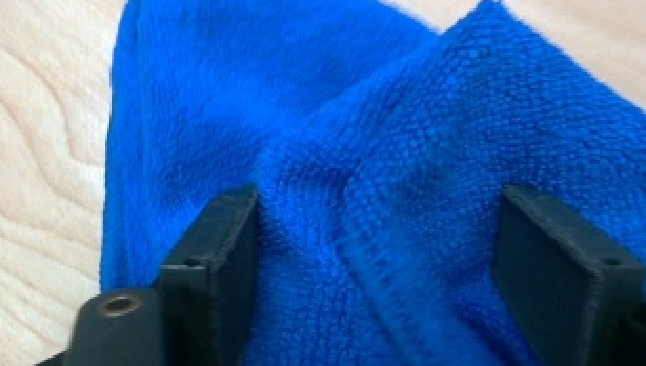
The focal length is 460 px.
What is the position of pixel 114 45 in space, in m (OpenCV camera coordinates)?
(-0.069, -0.045, 0.154)

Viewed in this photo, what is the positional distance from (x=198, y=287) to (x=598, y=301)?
0.193 feet

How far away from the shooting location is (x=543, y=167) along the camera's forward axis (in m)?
0.097

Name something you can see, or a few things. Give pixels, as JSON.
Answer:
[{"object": "blue cloth", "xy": [316, 116]}]

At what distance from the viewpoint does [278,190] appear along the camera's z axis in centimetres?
10.0

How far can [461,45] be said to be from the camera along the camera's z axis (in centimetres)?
9.7

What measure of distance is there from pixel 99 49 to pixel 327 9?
0.262 ft

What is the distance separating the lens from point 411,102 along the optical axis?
0.100 m

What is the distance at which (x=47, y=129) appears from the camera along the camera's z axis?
0.145 meters

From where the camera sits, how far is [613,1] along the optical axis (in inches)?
6.28

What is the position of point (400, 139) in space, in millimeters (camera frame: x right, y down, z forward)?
(17, -9, 99)

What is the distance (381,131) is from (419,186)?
1.5cm

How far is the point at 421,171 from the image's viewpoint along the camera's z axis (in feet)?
0.321

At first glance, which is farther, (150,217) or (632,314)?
(150,217)

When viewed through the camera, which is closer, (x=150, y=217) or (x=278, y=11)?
(x=150, y=217)

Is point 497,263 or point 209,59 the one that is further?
point 209,59

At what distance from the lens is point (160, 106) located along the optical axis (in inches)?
4.75

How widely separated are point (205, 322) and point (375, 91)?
6.2cm
